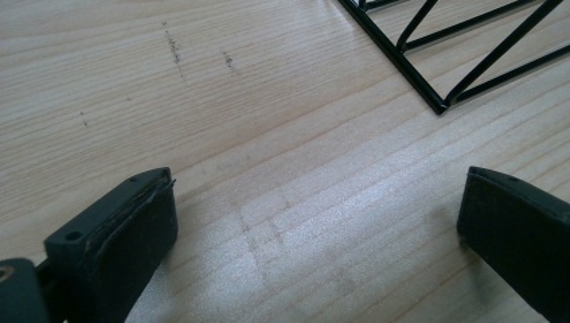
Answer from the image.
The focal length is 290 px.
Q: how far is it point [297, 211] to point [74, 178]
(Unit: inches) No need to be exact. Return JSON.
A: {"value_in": 3}
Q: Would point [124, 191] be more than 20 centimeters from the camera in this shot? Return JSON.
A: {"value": false}
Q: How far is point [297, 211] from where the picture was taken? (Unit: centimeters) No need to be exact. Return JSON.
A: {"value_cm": 10}
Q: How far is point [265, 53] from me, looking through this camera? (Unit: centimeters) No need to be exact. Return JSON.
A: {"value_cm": 13}
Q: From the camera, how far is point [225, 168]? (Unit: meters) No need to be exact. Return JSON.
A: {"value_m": 0.11}
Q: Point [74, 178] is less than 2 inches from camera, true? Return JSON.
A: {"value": false}
